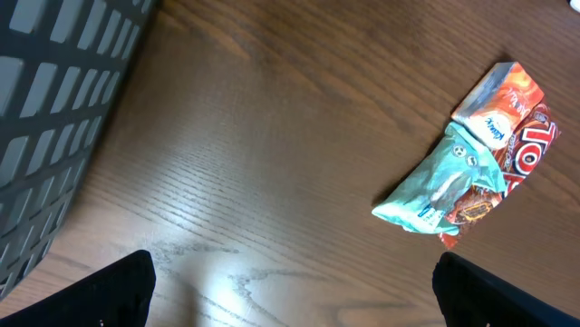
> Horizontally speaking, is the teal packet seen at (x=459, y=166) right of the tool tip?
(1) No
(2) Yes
(2)
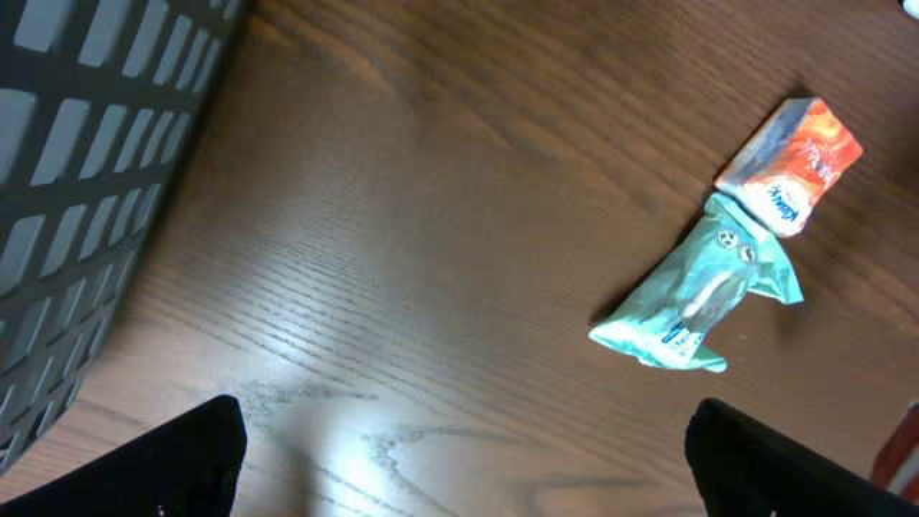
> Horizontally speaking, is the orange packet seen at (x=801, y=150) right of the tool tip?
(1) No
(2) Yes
(2)
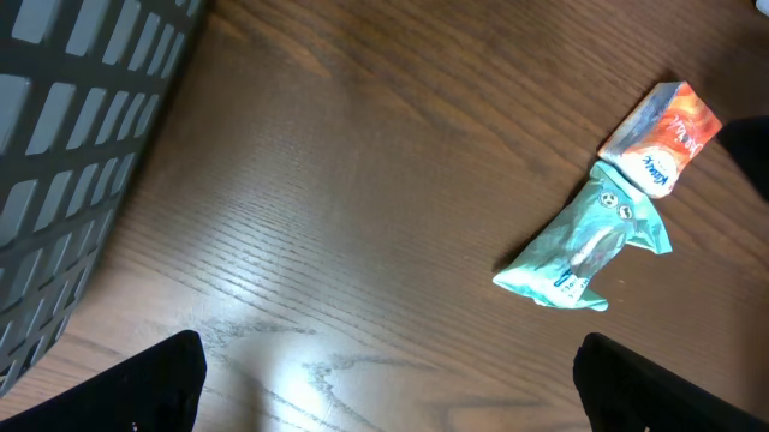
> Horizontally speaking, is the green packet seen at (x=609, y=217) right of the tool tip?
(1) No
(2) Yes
(2)
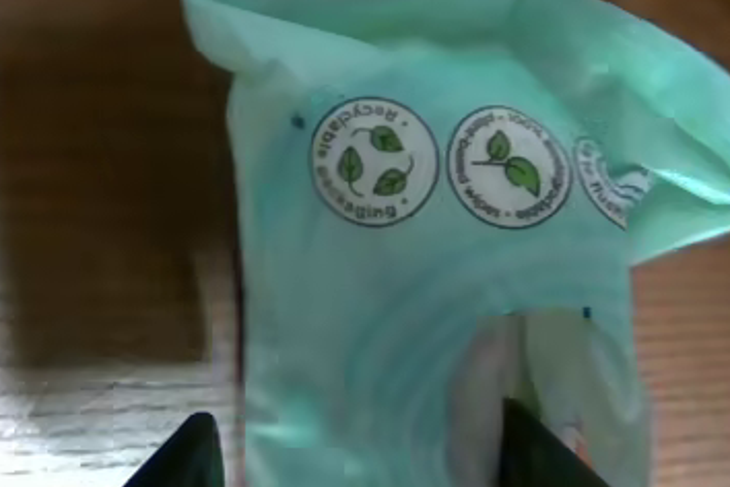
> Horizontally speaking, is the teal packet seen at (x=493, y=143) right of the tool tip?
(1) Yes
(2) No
(1)
